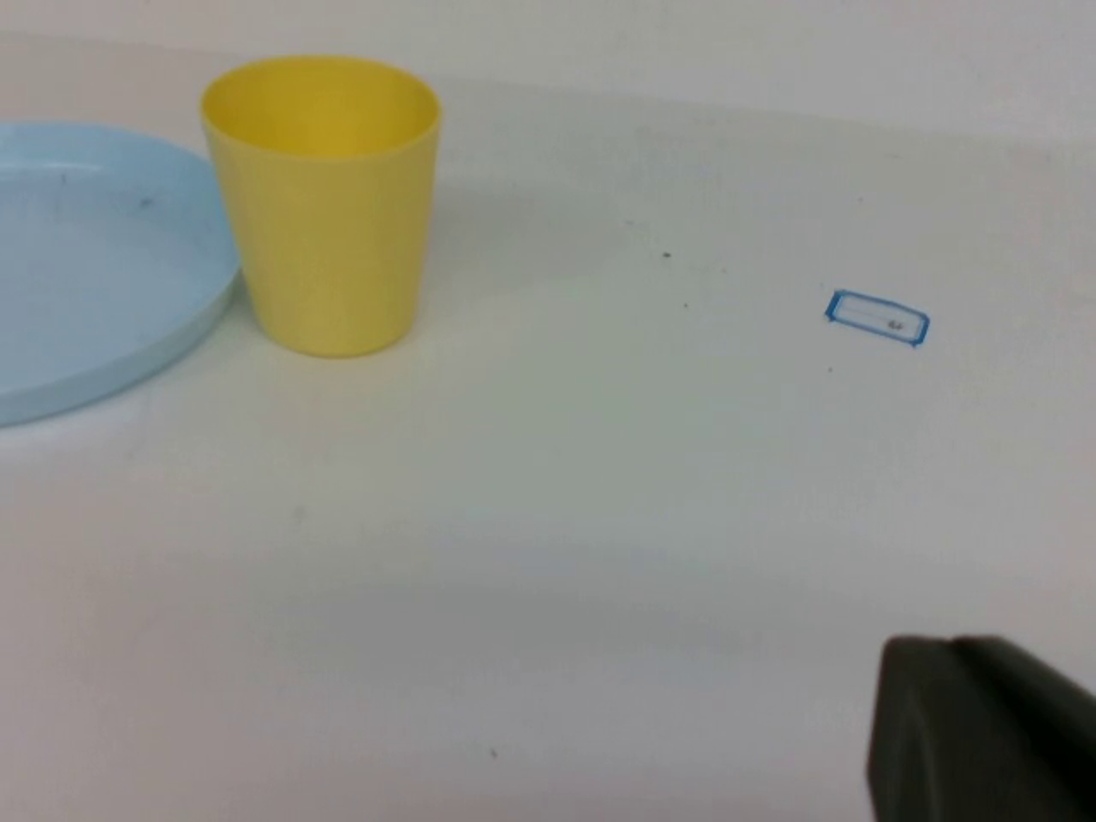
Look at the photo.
Length of the cup at (322, 204) (longest side)?
10.7 cm
How broad is the cup at (322, 204)?
6.8 cm
whats closer to the camera the plate at (95, 276) or the cup at (322, 204)
the cup
